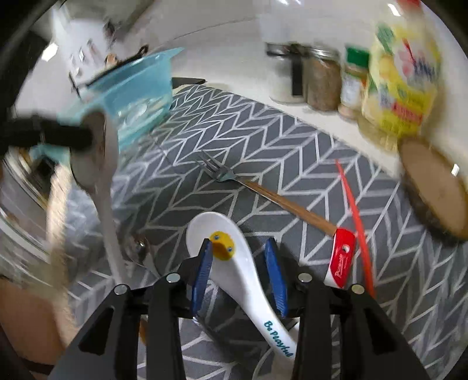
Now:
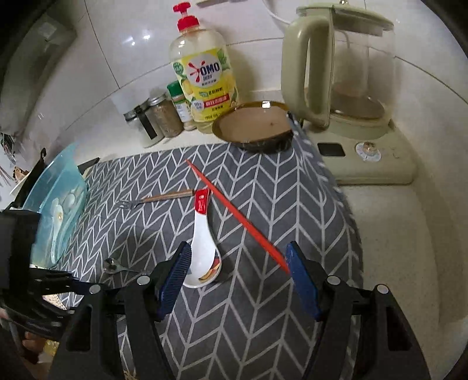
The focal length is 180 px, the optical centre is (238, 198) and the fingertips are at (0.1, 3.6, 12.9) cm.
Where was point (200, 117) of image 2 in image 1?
[376, 117]
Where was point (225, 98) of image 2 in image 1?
[417, 120]
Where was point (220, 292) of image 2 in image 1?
out of view
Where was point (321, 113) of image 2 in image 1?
out of view
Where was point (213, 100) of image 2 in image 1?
[406, 111]
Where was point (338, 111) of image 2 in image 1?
out of view
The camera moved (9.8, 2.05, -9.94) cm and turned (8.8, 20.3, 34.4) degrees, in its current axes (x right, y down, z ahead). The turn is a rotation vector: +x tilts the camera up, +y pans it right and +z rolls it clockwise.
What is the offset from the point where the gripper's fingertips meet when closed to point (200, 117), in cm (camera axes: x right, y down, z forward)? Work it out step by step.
Match in image 1: (376, 117)
Lens distortion: too large to triangulate
Depth by eye ~ 30.5 cm
Right of the camera ~ -7.1 cm
Down from the camera ~ -15.1 cm
Offset = (right, down, depth) - fingertips = (-7.1, -15.1, 30.5) - (0.1, 3.6, 12.9) = (-7.2, -18.7, 17.6) cm
Would the fingertips close on that exact spot? no
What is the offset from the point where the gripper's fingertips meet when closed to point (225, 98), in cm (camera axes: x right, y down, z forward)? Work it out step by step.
Match in image 1: (417, 120)
Lens distortion: too large to triangulate
Depth by eye ~ 28.1 cm
Right of the camera ~ -2.2 cm
Down from the camera ~ -17.6 cm
Offset = (right, down, depth) - fingertips = (-2.2, -17.6, 28.1) - (0.1, 3.6, 12.9) = (-2.3, -21.2, 15.2) cm
Would the fingertips close on that exact spot? no
